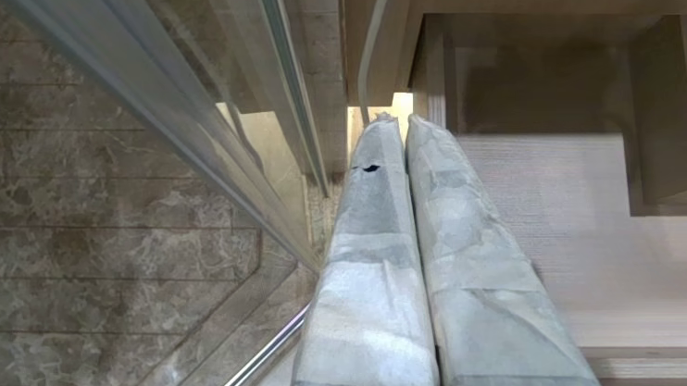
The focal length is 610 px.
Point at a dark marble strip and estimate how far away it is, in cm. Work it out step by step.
Position in the image: (149, 254)
Edges: (34, 228), (34, 276)
Size in the image = 276 - 228 = 48 px
Actual size ≈ 6.4 cm
Depth = focal length × actual size / size in the image = 610 × 6.4 / 48 = 81.3 cm
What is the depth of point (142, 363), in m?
0.79
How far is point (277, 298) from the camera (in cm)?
80.4
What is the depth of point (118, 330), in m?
0.79
